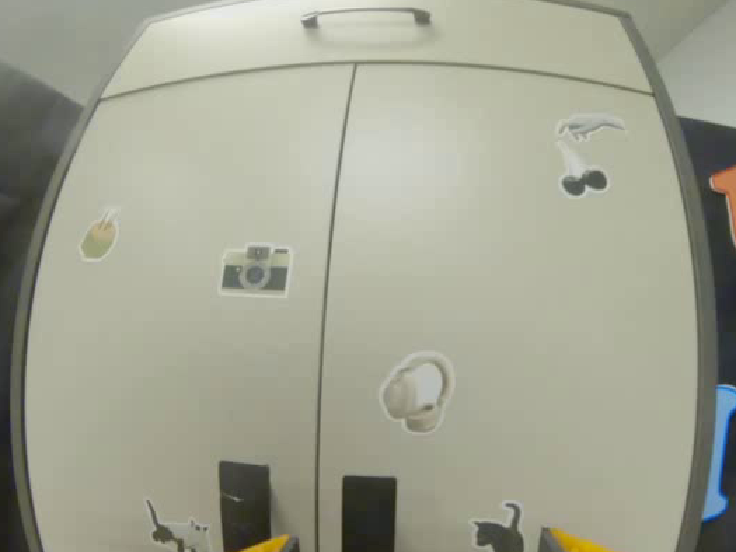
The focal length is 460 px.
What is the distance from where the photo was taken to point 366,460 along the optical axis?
0.238m

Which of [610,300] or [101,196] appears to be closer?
[610,300]

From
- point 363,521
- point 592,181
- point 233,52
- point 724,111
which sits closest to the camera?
point 363,521

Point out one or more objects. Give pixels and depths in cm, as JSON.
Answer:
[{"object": "shoe cabinet", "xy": [355, 399], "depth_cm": 25.1}]

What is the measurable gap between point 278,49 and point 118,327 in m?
0.305

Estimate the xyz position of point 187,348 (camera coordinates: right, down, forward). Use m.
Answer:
(-0.120, 0.049, 0.276)

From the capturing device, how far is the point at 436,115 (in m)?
0.320

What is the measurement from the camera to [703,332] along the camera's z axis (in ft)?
0.787

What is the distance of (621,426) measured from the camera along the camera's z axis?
0.745 feet

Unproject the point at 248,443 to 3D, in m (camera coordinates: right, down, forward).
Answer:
(-0.075, 0.112, 0.250)

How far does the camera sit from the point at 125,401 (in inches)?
10.62

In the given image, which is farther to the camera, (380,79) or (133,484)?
(380,79)

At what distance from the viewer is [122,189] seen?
0.327 meters

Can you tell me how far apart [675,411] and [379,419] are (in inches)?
7.52

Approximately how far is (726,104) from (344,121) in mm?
1433

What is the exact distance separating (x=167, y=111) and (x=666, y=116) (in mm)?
430

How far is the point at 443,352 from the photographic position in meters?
0.256

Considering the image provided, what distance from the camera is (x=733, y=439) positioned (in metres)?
0.513
